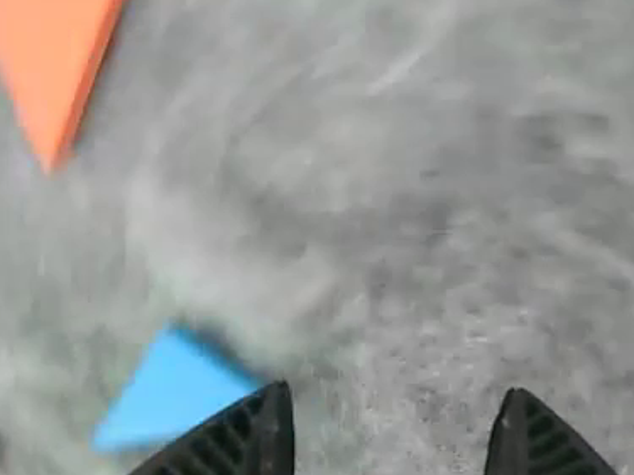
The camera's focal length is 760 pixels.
<question>Under 9.3 centimetres from the camera, pixel (367,294)?</question>
<answer>no</answer>
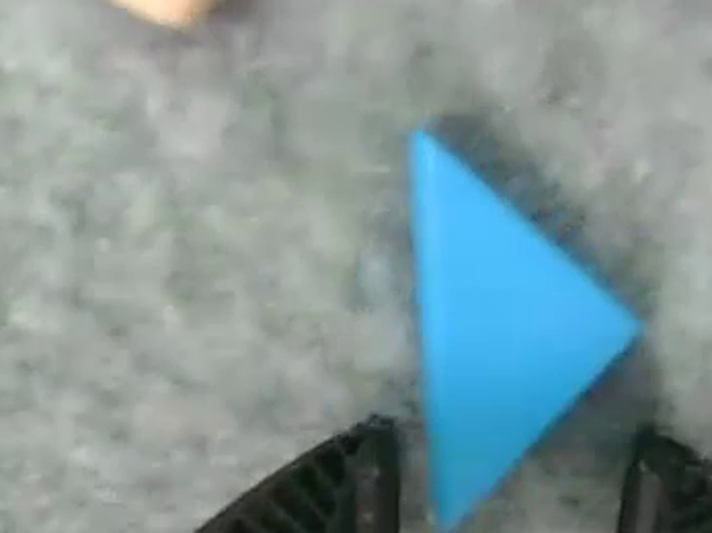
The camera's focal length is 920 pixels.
<question>Under 30 centimetres from the camera, pixel (245,263)?</question>
<answer>yes</answer>
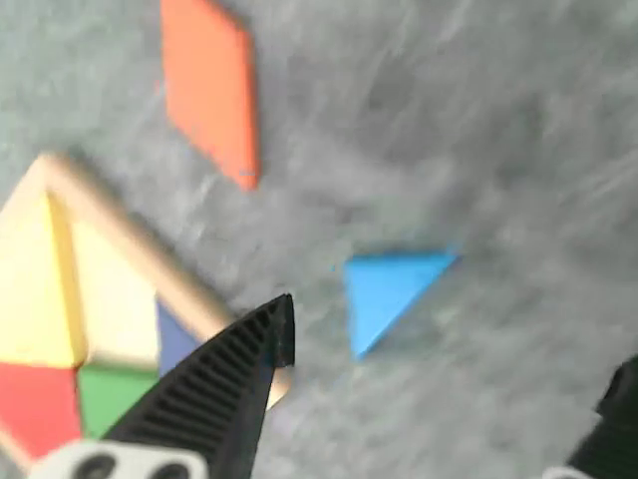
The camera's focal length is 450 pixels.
<question>Under 24 centimetres from the camera, pixel (330,437)?</question>
<answer>yes</answer>
